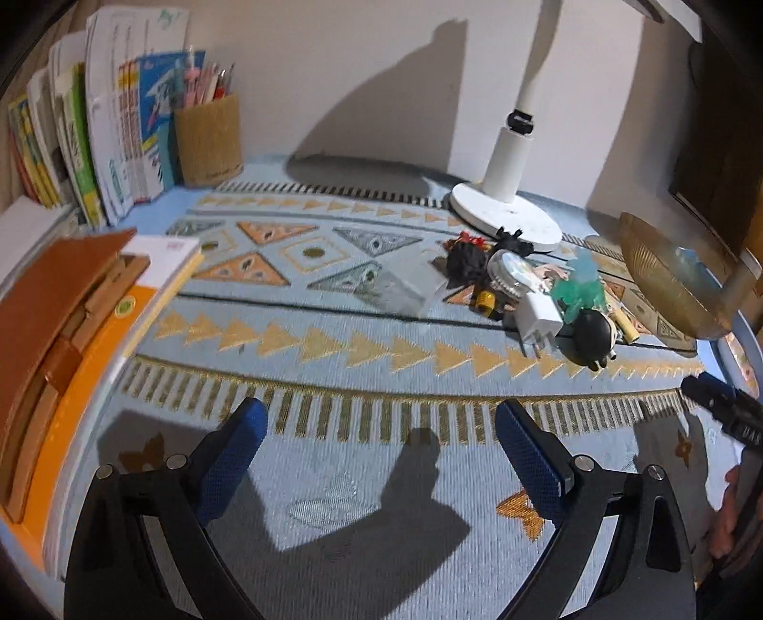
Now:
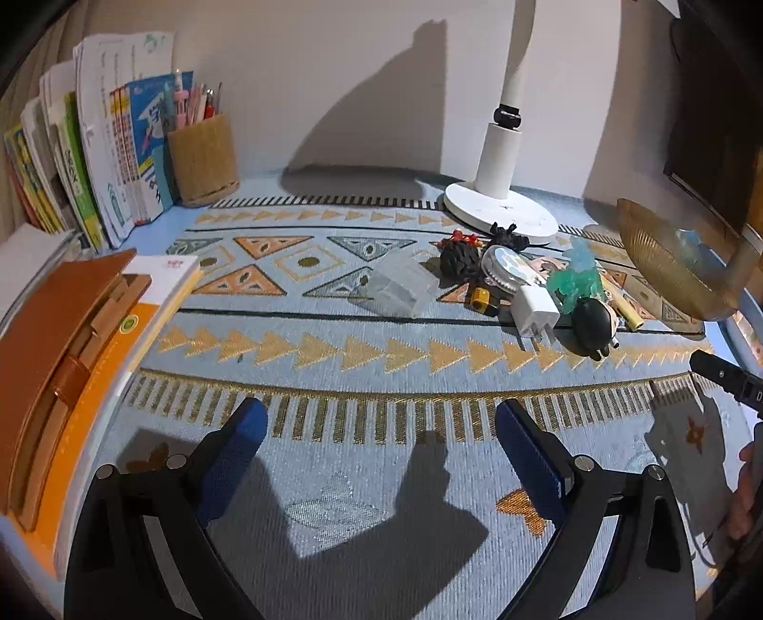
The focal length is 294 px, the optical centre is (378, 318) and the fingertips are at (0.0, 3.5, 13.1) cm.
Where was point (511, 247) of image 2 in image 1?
[517, 252]
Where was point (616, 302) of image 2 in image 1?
[615, 314]
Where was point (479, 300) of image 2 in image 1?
[484, 303]
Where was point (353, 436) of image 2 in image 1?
[357, 435]
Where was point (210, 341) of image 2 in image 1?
[210, 329]
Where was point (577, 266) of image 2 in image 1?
[581, 277]
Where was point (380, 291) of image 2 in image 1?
[387, 288]
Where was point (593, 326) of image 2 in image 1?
[593, 337]
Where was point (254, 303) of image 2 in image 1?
[258, 292]
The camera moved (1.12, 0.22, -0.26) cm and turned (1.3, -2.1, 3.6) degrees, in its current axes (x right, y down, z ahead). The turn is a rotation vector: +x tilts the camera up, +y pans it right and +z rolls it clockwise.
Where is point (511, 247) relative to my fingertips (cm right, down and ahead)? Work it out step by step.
Same point in image 1: (517, 252)
Lens distortion: large, but it has little effect on this depth
Corrected for the turn = (517, 252) rotated by (-1.3, 2.1, -3.6) degrees = (525, 249)
Parallax in x = 525 - 511 = 14 px
Pixels from centre = 525 - 378 = 147 px
Depth = (focal length * move right - pixels from centre * move ahead) / parallax = (294 * 1.12 - 147 * (-0.26)) / 14 = (329.28 - (-38.22)) / 14 = 367.5 / 14 = 26.2 cm
Right of the camera ~ 13.1 cm
Down from the camera ~ -7.0 cm
Offset = (right, down, depth) - fingertips = (13.1, -7.0, 26.2) - (0.0, 3.5, 13.1) = (13.1, -10.5, 13.1) cm
Between the fingers? no
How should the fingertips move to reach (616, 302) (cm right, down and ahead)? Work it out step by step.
Same point in image 1: (615, 314)
Lens distortion: too large to triangulate
Depth ~ 22.4 cm
Right of the camera ~ 24.0 cm
Down from the camera ~ -1.7 cm
Offset = (right, down, depth) - fingertips = (24.0, -1.7, 22.4) - (0.0, 3.5, 13.1) = (24.0, -5.2, 9.3) cm
Between the fingers? no
